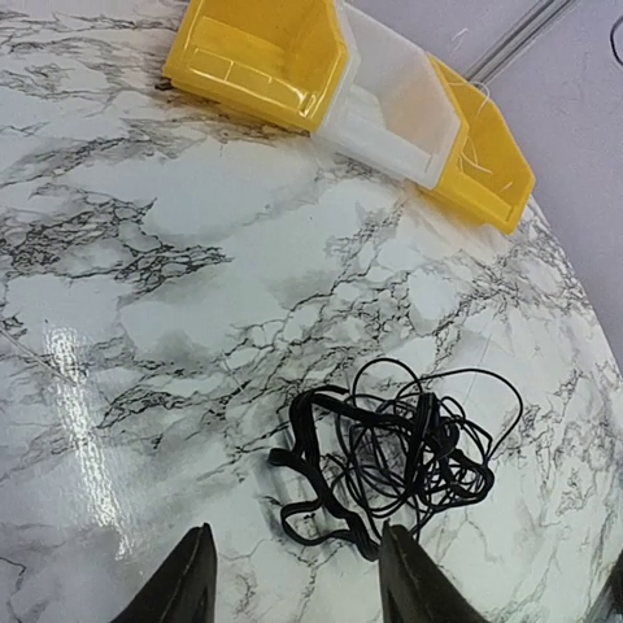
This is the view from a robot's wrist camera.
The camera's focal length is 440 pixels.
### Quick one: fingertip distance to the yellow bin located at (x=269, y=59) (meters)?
0.413 metres away.

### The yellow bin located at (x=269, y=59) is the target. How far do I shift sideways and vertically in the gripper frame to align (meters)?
The sideways and vertical offset from the gripper's axis to the yellow bin located at (x=269, y=59) is 0.026 metres to the left and 0.161 metres up.

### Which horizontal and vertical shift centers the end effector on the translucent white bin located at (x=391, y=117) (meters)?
Move the gripper 0.100 metres to the right and 0.106 metres up.

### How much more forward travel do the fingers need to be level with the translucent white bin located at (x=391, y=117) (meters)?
Roughly 0.407 metres ahead of the tips.

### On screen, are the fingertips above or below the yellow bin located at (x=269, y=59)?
The fingertips appear below the yellow bin located at (x=269, y=59) in the picture.

